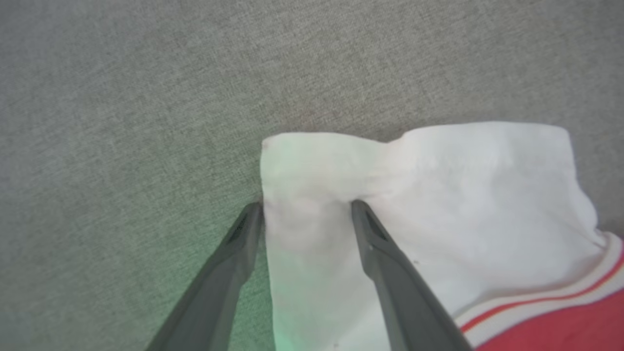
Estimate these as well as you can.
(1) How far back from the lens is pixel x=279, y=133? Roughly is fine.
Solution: 10 cm
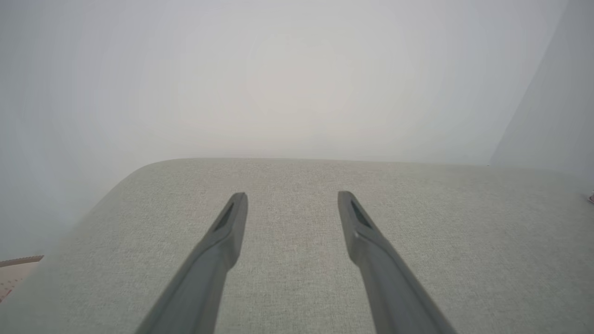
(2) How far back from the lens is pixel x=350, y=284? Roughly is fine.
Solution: 22 cm
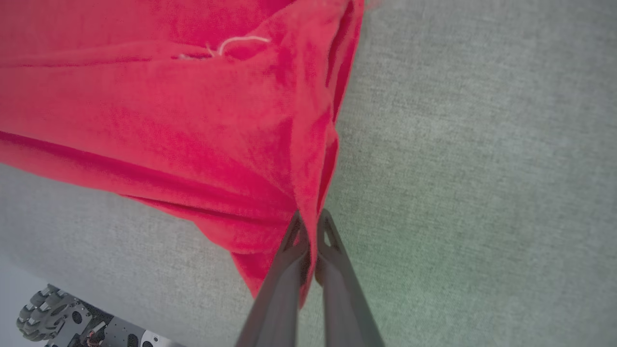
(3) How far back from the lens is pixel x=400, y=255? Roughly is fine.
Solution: 11 cm
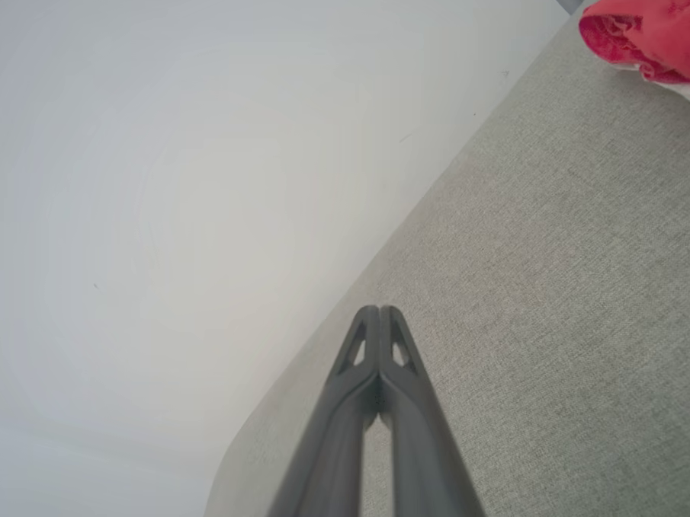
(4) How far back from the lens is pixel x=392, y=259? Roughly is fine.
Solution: 40 cm
